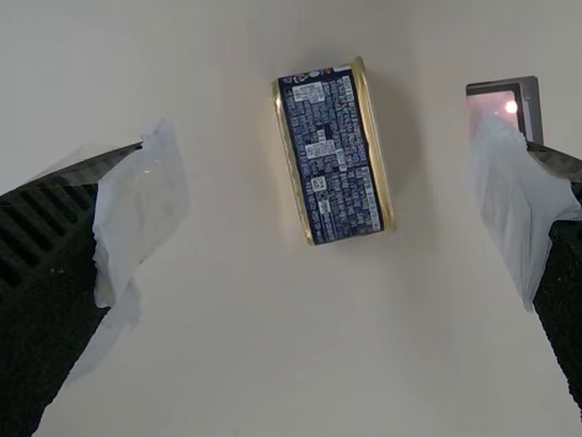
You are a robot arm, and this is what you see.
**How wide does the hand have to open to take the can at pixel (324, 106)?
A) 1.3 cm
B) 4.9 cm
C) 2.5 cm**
B) 4.9 cm

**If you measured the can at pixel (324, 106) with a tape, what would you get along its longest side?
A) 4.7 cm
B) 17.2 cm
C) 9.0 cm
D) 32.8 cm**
C) 9.0 cm

